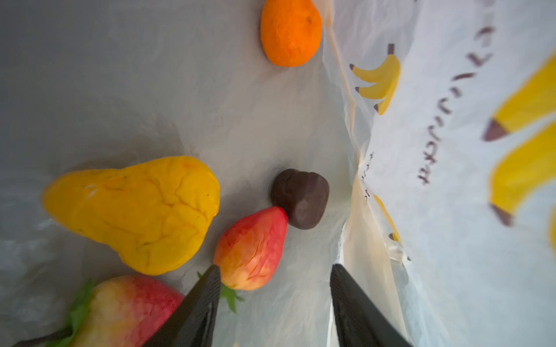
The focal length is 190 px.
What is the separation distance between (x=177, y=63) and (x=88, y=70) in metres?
0.048

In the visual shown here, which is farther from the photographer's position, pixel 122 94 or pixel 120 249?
pixel 122 94

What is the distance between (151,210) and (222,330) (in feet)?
0.535

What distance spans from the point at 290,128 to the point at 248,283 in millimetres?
143

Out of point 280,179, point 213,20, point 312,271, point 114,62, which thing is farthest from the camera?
point 312,271

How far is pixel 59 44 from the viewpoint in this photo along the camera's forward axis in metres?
0.099

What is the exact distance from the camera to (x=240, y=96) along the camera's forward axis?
0.551 ft

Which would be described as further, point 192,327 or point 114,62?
point 114,62

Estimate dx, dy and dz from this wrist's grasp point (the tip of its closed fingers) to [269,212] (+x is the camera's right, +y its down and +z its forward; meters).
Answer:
(-0.005, -0.015, 0.083)

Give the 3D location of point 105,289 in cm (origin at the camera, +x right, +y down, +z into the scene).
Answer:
(-9.6, 6.3, 11.0)

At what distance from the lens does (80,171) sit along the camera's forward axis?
10.1 cm

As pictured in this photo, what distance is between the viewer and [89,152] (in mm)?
112

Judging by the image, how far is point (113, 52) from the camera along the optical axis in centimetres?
11.3

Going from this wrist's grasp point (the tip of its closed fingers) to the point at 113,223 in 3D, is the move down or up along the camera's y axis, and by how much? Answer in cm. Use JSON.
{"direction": "up", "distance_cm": 2.8}

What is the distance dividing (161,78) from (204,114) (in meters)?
0.034

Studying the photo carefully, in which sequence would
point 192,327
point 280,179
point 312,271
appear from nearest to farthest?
1. point 192,327
2. point 280,179
3. point 312,271

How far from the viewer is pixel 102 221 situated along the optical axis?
8.8 centimetres

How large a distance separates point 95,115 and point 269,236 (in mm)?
139

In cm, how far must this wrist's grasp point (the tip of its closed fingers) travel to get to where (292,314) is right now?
21.4

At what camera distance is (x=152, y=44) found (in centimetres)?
12.4

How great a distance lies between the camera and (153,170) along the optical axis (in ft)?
0.324

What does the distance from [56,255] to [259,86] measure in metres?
0.174

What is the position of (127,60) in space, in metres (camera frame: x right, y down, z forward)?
(-0.090, -0.062, 0.117)

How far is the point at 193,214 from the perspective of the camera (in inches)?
4.01

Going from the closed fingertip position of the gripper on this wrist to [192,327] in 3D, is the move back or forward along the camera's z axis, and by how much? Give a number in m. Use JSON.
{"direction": "back", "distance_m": 0.030}

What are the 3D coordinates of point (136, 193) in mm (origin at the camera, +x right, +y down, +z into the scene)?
(-66, 11, 92)

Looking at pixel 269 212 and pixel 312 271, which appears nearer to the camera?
pixel 269 212
